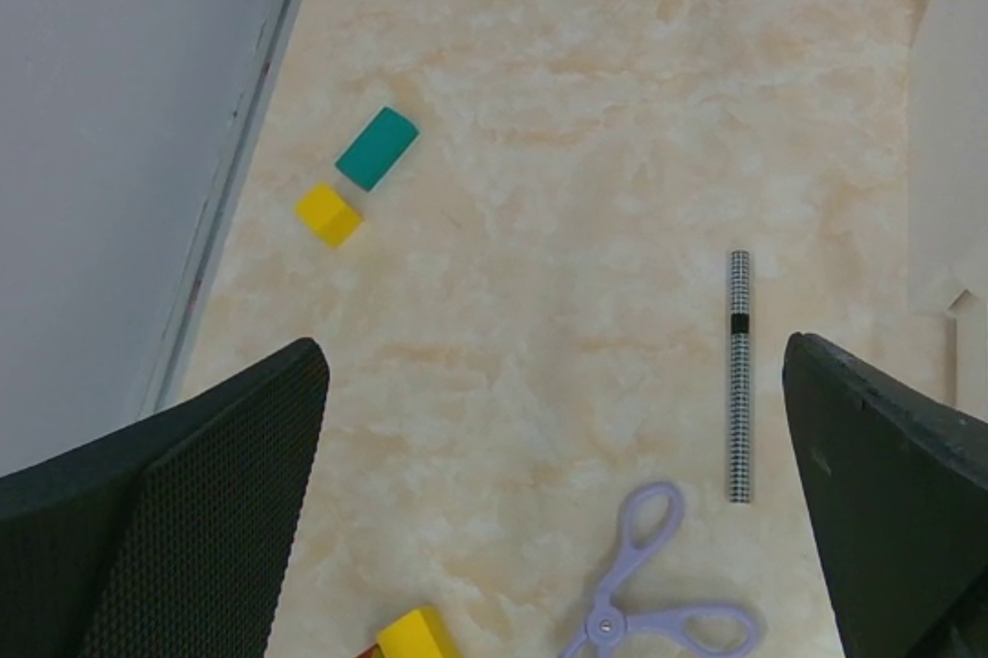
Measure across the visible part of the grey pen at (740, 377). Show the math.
Real size ≈ 12.9 cm
Edge pixels: (740, 250), (740, 502)
Size in the image = 502 − 250 = 252 px
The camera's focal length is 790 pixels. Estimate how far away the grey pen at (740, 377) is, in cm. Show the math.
Depth = focal length × real size ÷ size in the image = 790 × 12.9 ÷ 252 = 40.4 cm
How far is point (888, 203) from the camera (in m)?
0.424
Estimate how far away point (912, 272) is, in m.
0.399
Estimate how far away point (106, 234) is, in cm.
48.1
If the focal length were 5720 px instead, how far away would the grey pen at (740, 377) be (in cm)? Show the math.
Depth = focal length × real size ÷ size in the image = 5720 × 12.9 ÷ 252 = 292.8 cm
